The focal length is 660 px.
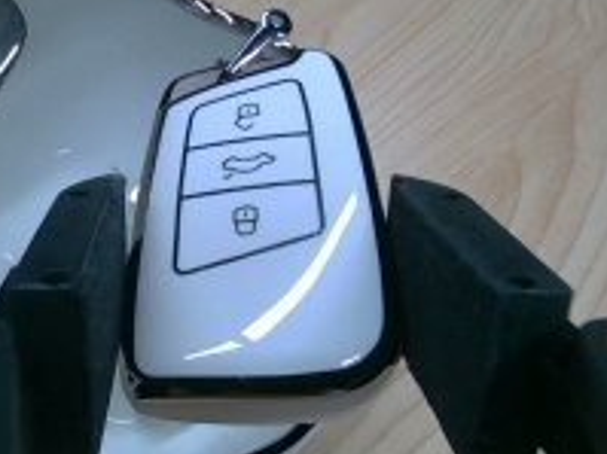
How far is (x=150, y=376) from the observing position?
9.1 cm

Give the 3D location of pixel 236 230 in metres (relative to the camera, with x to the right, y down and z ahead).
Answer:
(-0.011, 0.000, 0.106)

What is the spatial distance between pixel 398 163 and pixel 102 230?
7.92 inches

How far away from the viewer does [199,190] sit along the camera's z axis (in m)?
0.118

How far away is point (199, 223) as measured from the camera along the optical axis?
109 mm

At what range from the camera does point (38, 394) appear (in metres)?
0.073

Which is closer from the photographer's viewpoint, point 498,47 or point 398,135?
point 398,135

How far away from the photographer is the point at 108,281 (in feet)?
0.283

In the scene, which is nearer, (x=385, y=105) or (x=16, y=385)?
(x=16, y=385)

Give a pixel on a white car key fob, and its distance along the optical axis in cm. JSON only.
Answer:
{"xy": [263, 251], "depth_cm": 10.1}

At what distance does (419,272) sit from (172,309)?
3.5 centimetres

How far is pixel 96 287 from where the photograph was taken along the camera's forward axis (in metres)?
0.078

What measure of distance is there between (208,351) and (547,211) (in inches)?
8.25

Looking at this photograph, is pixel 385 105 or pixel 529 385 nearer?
pixel 529 385

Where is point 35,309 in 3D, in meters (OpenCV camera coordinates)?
(-0.030, 0.009, 0.070)

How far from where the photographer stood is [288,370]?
0.296ft

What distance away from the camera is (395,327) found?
0.315ft

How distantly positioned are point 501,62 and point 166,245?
0.812ft
